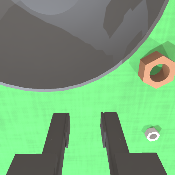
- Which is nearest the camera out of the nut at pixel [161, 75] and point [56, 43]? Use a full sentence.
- Of point [56, 43] and the nut at pixel [161, 75], the one nearer the lens is point [56, 43].
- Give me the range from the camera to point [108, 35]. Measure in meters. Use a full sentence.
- Relative to the camera, point [108, 35] sits at a depth of 0.169 m.
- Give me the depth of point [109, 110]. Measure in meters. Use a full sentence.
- Point [109, 110] is at a depth of 0.259 m.
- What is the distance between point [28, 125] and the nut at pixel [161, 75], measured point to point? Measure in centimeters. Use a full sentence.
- The straight-line distance between point [28, 125] and the nut at pixel [161, 75] is 21.2 cm.
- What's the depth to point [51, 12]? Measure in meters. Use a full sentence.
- Point [51, 12] has a depth from the camera of 0.184 m.
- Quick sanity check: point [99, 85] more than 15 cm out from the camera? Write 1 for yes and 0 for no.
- 1
